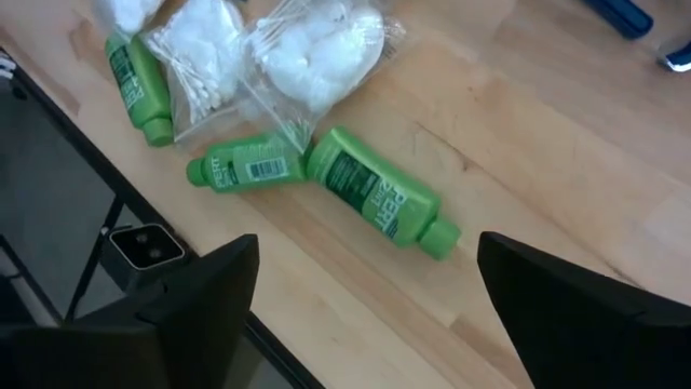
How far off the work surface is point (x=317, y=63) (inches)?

1.1

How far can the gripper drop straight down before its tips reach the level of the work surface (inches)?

4.4

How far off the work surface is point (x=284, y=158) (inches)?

1.0

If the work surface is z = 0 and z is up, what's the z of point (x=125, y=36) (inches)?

1.2

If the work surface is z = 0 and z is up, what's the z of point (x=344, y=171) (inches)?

1.1

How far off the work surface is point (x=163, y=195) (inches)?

0.0

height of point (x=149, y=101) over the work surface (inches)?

1.0

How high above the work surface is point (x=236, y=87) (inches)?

0.8

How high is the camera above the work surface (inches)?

8.5

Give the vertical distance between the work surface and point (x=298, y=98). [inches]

1.0

